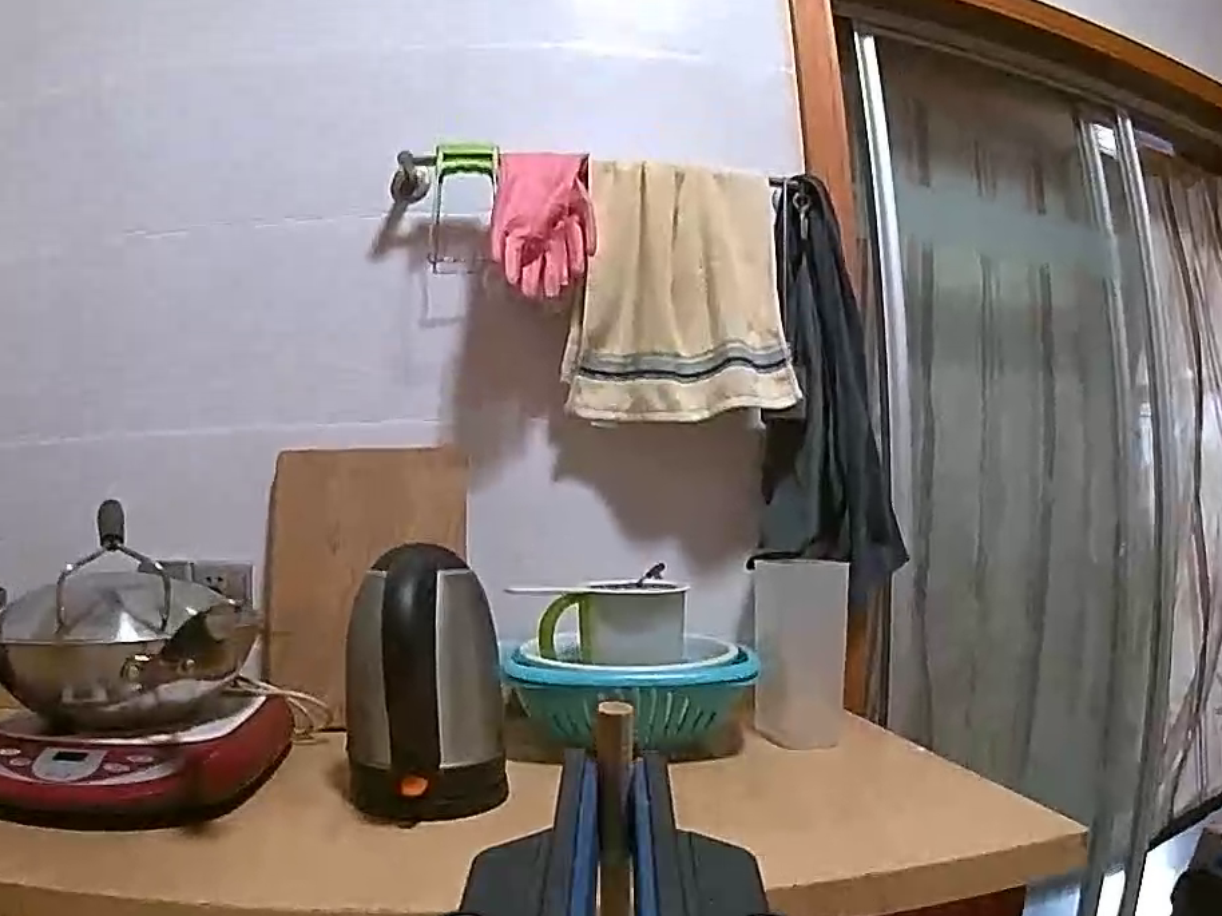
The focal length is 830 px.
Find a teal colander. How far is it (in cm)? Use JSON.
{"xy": [630, 679], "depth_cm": 81.4}
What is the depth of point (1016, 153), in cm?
148.7
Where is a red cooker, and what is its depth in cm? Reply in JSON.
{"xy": [131, 777], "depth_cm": 59.4}
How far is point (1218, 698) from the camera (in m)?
1.71
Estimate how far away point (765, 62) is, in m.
1.12
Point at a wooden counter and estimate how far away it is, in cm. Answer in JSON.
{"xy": [349, 863], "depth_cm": 57.8}
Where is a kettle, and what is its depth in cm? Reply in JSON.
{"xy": [423, 679], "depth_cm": 66.3}
